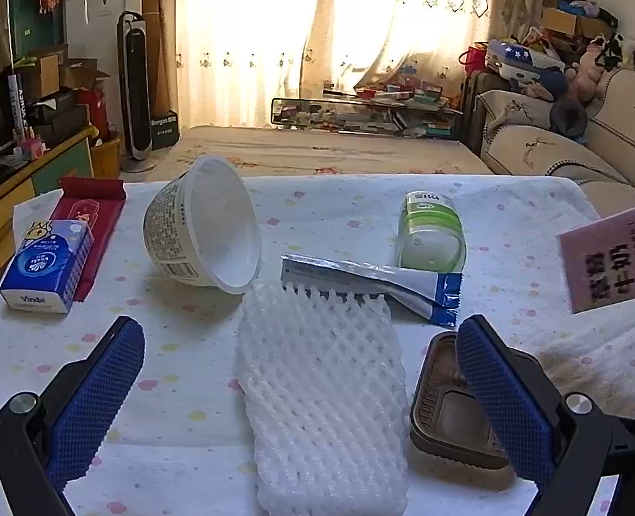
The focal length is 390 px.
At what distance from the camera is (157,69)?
7.276 feet

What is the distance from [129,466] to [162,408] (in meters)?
0.038

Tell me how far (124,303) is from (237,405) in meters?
0.113

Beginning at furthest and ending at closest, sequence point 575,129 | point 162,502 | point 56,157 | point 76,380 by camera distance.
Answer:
point 575,129 → point 56,157 → point 162,502 → point 76,380

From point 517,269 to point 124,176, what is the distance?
2.129 meters

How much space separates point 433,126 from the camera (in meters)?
2.363

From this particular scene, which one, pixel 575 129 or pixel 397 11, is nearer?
pixel 575 129

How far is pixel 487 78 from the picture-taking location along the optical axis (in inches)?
80.69

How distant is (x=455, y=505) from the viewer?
0.487ft

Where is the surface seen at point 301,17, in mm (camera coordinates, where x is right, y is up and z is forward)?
(-90, 1641, 2280)

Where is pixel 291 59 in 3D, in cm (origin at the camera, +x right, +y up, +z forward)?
(-17.4, 137.8, 244.5)

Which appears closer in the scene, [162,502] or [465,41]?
[162,502]

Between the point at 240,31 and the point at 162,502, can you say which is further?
the point at 240,31

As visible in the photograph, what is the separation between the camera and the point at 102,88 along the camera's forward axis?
1.867 meters

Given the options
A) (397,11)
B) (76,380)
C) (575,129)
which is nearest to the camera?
(76,380)

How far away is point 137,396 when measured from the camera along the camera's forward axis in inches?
7.30

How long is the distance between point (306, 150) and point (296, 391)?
1.976 meters

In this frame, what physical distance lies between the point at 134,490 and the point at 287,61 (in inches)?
108.04

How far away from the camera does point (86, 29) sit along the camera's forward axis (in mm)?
1710

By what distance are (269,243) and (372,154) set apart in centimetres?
185.5

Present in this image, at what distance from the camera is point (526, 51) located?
1840mm

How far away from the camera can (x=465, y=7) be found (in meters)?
2.205

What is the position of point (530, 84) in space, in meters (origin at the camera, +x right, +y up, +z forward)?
(1.290, 0.989, 1.879)
